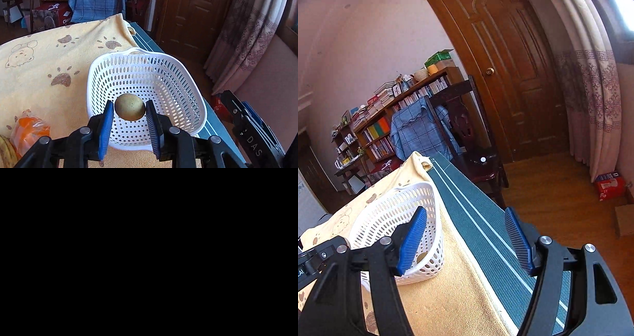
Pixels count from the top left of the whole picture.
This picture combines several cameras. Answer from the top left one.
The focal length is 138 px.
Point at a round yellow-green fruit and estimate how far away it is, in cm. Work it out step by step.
Position in the image: (130, 108)
Edge pixels: (114, 108), (144, 105)
Span in the image = √((144 − 114)² + (108 − 105)²) = 30 px
Actual span ≈ 2.6 cm
Depth = focal length × actual span / span in the image = 138 × 2.6 / 30 = 12.0 cm
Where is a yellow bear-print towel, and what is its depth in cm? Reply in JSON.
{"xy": [41, 64], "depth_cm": 28.9}
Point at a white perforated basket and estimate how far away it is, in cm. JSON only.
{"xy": [176, 78], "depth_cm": 24.5}
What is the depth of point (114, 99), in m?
0.251
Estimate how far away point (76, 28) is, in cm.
41.0
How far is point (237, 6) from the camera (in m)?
0.816
